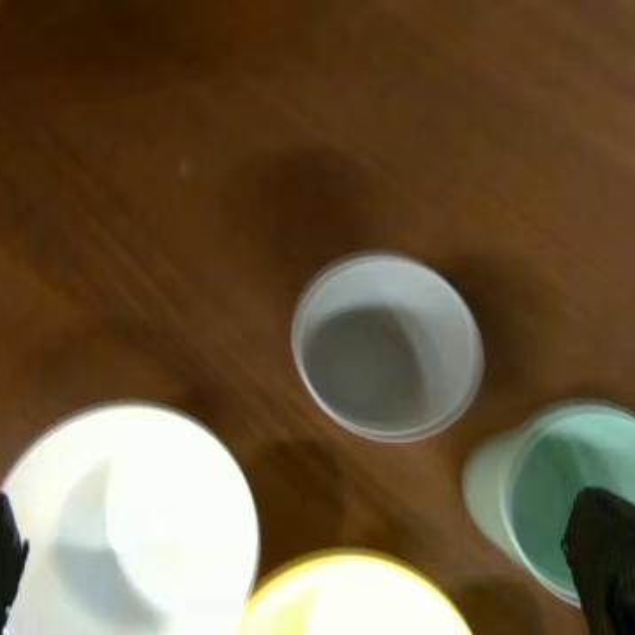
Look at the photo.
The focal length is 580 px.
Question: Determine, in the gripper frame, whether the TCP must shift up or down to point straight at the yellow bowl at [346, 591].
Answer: down

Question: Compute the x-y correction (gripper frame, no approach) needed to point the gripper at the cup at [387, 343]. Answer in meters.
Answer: right by 0.050 meters, down by 0.083 meters

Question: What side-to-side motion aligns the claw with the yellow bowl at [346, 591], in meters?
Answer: right by 0.024 meters

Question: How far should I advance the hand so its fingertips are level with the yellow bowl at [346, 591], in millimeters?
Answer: 125 millimeters

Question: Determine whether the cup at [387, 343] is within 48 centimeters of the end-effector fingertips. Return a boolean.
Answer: true

